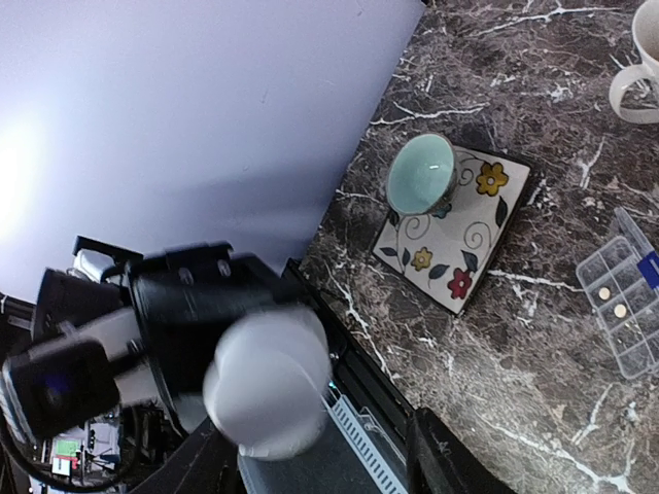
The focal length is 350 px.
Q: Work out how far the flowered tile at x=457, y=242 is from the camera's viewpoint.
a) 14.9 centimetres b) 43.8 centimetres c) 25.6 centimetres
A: b) 43.8 centimetres
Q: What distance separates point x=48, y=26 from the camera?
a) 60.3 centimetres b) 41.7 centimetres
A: b) 41.7 centimetres
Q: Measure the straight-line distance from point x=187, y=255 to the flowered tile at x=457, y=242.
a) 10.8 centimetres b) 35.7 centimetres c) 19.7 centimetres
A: b) 35.7 centimetres
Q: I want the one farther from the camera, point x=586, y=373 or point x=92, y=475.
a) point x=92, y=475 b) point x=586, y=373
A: a) point x=92, y=475
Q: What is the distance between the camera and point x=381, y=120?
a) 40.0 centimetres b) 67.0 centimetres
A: b) 67.0 centimetres
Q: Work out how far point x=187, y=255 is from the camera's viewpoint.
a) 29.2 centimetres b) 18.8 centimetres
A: b) 18.8 centimetres
